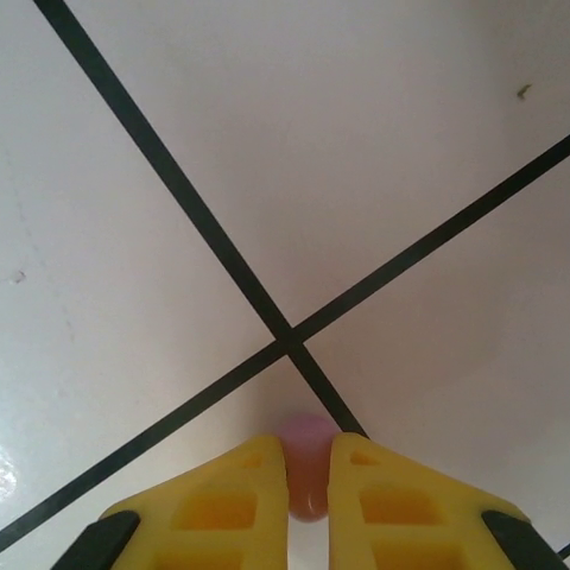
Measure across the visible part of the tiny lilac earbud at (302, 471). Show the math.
Physical size ~ 2.1 cm
Edge pixels: (295, 516), (312, 413)
Size in the image = sqrt((312 - 295)**2 + (516 - 413)**2) = 104 px
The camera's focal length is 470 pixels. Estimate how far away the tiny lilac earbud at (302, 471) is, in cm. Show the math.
Distance from the camera = focal length * physical size / size in the image = 470 * 2.1 / 104 = 9.5 cm
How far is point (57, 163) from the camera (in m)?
0.079
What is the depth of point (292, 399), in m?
0.100
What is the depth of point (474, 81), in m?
0.091
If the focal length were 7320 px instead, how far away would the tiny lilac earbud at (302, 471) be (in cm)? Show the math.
Distance from the camera = focal length * physical size / size in the image = 7320 * 2.1 / 104 = 147.8 cm
